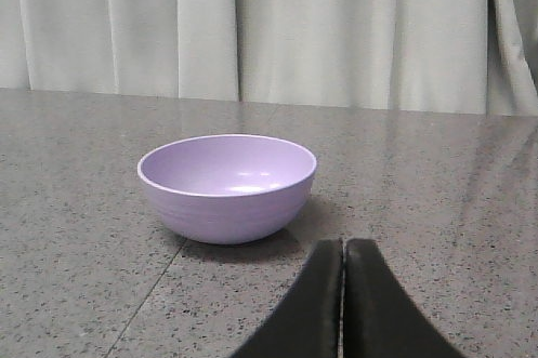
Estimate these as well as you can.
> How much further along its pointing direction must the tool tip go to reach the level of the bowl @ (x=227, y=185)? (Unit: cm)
32.3
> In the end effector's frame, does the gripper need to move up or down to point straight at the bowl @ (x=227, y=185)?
down
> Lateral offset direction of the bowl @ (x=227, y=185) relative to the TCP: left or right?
left
